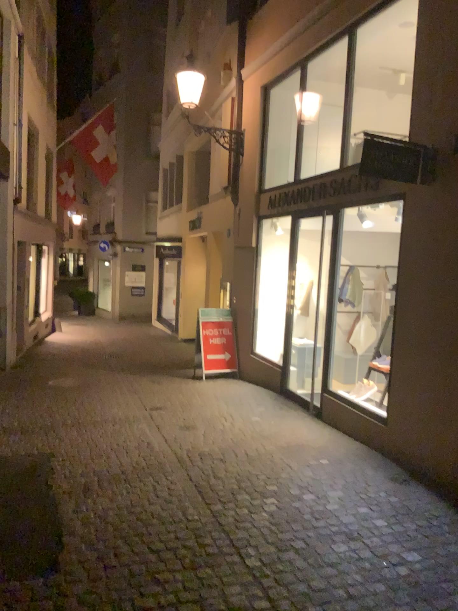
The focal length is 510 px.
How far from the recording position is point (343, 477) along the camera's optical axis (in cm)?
426

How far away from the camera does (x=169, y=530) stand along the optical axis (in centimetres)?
325

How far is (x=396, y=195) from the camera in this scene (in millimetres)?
4766

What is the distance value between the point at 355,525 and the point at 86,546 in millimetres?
1727

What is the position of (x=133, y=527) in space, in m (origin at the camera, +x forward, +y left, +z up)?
(3.27, 0.60, -1.46)

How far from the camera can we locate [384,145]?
4.26 m

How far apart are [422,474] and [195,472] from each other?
190 centimetres

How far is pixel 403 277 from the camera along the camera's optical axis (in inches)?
180

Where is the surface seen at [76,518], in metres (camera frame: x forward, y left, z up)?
(3.36, 1.00, -1.44)

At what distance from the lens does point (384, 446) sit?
484cm

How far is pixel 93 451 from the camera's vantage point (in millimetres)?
4664

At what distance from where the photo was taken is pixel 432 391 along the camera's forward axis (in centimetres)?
430

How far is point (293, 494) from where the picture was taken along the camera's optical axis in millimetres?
3898

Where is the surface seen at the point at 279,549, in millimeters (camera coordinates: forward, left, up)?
(3066, -306, -1500)

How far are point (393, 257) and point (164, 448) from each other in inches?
110

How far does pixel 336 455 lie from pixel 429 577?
78.9 inches

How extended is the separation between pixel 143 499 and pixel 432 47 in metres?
4.29
